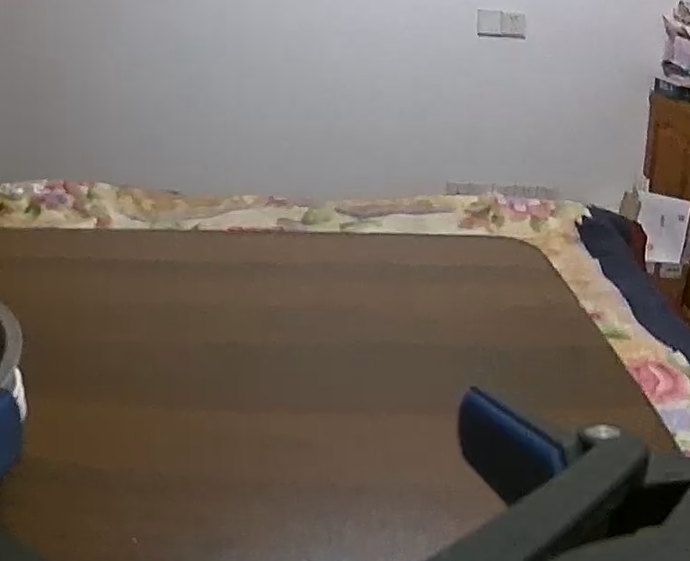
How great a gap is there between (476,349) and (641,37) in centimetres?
208.6

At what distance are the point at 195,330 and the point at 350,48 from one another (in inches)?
72.33

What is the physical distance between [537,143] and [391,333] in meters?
1.939

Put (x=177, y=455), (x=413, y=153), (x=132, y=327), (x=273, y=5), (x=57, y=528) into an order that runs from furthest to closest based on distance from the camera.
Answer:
(x=413, y=153), (x=273, y=5), (x=132, y=327), (x=177, y=455), (x=57, y=528)

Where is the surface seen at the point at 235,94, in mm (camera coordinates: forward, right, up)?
(2167, -360, 626)

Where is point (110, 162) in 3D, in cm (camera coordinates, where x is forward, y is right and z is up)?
(225.6, -83.2, 42.2)

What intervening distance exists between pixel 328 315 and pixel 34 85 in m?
2.105

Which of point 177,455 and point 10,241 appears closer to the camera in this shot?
point 177,455

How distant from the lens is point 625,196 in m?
2.154

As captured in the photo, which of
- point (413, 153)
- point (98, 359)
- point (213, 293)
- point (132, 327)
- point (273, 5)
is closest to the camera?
point (98, 359)

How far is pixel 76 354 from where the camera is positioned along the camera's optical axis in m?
0.420

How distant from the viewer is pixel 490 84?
215.3 centimetres

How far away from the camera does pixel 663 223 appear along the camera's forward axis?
6.480 feet

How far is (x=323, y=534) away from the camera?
291 mm

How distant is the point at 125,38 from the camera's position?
2.085 m

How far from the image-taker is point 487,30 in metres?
2.083

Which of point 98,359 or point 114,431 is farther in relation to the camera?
point 98,359

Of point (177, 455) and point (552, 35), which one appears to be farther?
point (552, 35)

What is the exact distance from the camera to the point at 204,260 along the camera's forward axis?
571 mm

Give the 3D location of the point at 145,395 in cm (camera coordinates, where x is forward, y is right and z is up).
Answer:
(38.3, -11.8, -7.0)

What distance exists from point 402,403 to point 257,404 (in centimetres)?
8.6

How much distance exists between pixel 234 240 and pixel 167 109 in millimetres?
1737

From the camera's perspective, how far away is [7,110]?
2.171 metres
